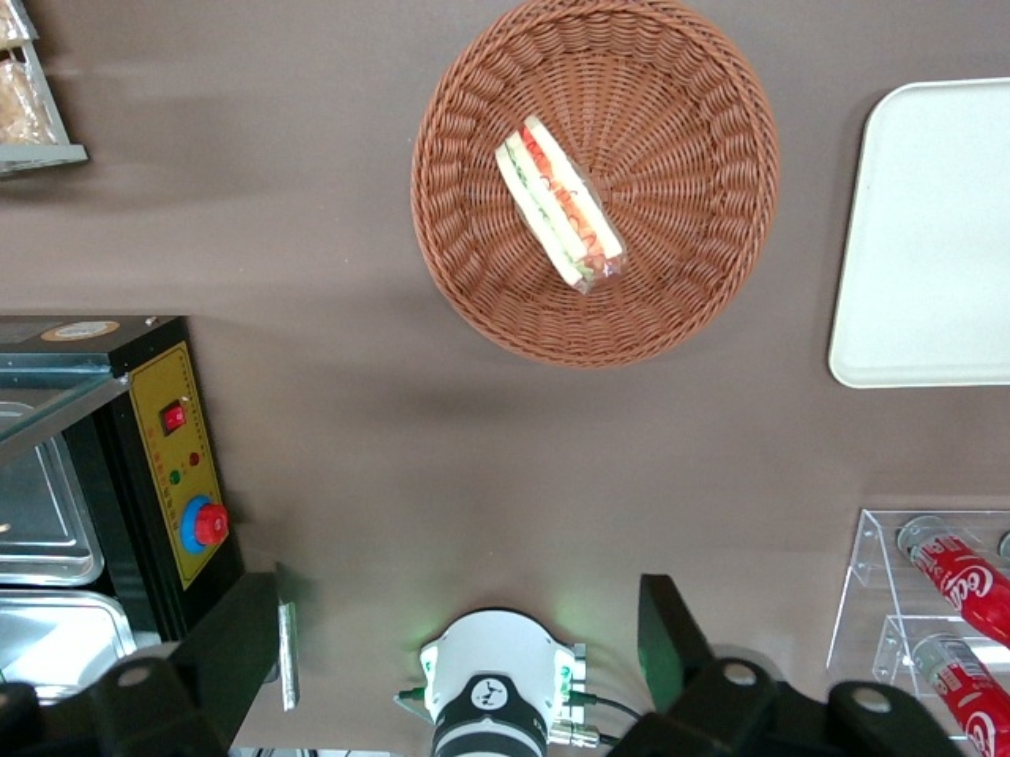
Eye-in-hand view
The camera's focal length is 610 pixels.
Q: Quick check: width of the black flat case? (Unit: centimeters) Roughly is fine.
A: This photo doesn't show any black flat case.
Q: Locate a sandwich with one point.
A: (556, 201)
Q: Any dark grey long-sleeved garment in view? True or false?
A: False.
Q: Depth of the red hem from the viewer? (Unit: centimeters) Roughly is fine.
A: I don't see the red hem anywhere in the frame.
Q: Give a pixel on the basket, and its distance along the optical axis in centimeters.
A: (679, 188), 52 centimeters
